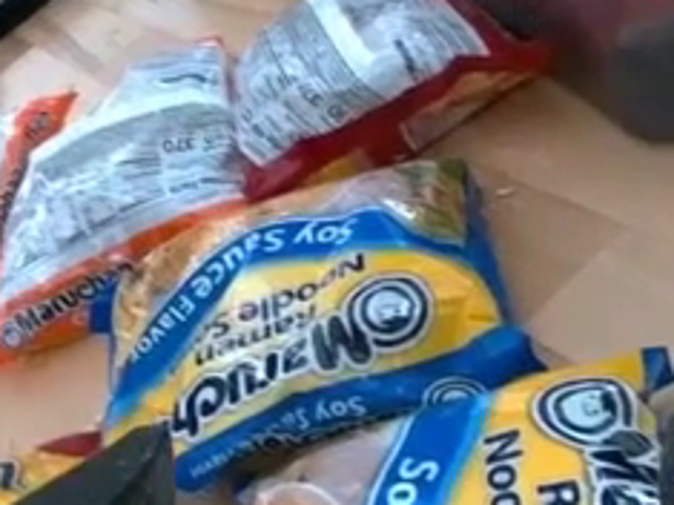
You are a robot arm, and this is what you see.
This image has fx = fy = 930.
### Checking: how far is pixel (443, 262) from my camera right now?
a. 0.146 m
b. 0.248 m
b.

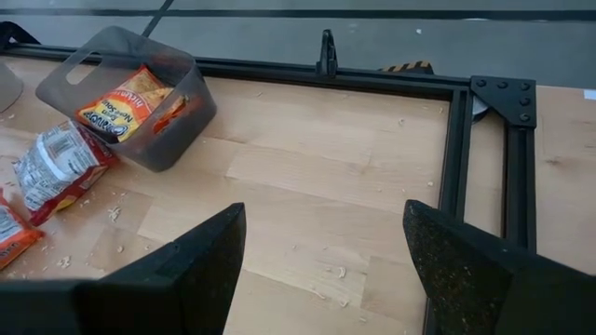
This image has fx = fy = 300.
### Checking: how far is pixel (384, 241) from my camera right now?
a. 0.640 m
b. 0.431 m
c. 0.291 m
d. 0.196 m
c.

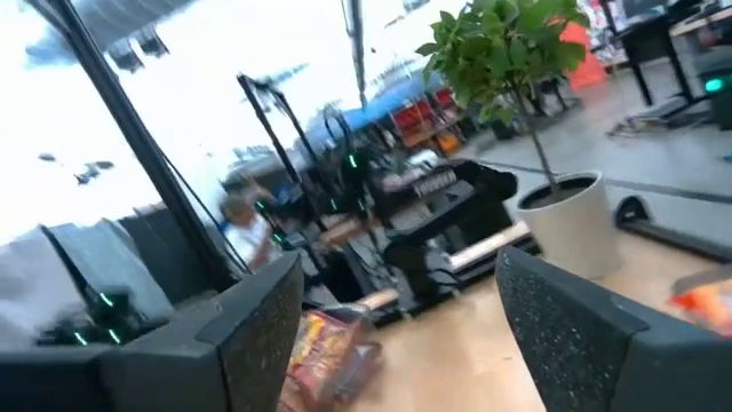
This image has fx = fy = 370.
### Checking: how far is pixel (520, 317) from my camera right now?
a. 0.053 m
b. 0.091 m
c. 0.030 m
b.

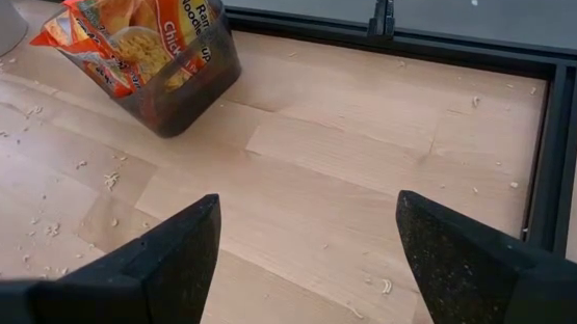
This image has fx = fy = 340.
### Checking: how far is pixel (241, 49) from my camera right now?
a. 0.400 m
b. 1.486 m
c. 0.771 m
a.

